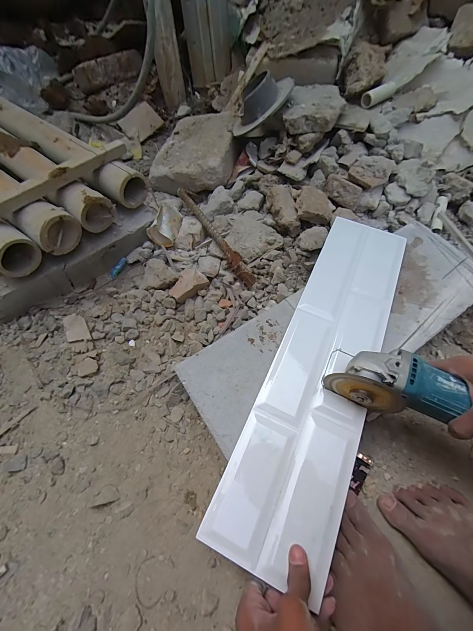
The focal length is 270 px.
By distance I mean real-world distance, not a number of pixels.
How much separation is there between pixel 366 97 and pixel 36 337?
90.3 cm

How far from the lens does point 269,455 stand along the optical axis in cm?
35.7

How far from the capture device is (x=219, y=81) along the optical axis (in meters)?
0.857

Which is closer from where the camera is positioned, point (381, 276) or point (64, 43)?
point (381, 276)

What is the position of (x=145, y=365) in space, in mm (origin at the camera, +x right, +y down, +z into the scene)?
(-167, 92, 497)

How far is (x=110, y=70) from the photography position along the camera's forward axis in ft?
2.812

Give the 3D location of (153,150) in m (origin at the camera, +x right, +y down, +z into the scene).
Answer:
(-0.262, -0.517, 0.849)

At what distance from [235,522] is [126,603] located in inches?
6.44

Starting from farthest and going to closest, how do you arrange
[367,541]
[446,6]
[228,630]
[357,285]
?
1. [446,6]
2. [357,285]
3. [367,541]
4. [228,630]

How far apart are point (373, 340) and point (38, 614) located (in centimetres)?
55.4

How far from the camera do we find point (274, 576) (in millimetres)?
299

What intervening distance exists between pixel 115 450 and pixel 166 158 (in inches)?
25.82

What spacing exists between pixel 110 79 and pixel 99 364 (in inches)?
36.52

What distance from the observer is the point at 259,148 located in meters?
0.696

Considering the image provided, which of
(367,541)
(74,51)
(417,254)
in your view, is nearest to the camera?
(367,541)

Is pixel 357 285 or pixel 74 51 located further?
pixel 74 51

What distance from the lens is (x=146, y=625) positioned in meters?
0.316

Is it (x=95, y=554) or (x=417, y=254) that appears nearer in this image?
(x=95, y=554)

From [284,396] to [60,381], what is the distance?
388 mm

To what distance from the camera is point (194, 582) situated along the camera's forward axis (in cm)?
34.9

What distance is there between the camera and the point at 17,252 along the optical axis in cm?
47.9

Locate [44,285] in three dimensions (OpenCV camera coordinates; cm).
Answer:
(-37.5, -5.9, 53.0)

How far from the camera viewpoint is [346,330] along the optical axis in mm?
449
